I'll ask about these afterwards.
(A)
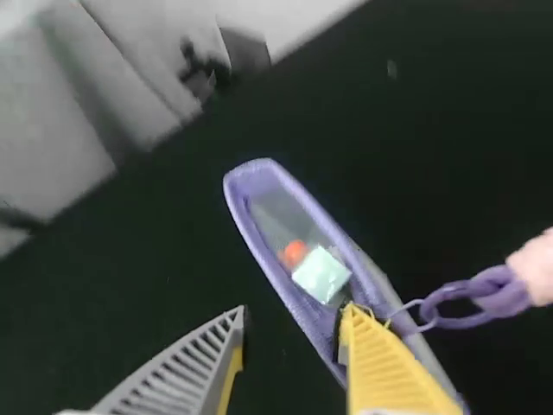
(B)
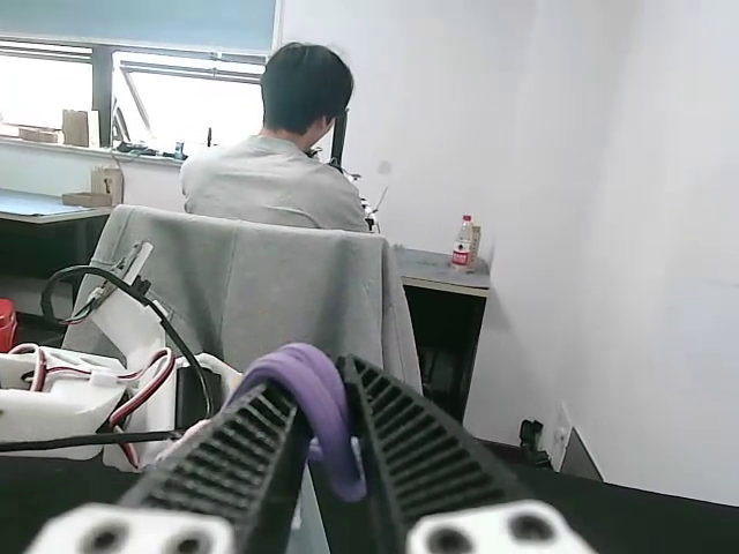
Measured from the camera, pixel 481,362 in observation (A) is 304 mm away.
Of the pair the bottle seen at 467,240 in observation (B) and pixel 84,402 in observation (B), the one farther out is the bottle seen at 467,240 in observation (B).
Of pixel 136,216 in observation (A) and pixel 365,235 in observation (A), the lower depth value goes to pixel 365,235 in observation (A).
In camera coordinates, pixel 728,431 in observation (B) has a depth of 801 mm.
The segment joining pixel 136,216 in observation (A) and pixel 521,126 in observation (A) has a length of 428 mm.
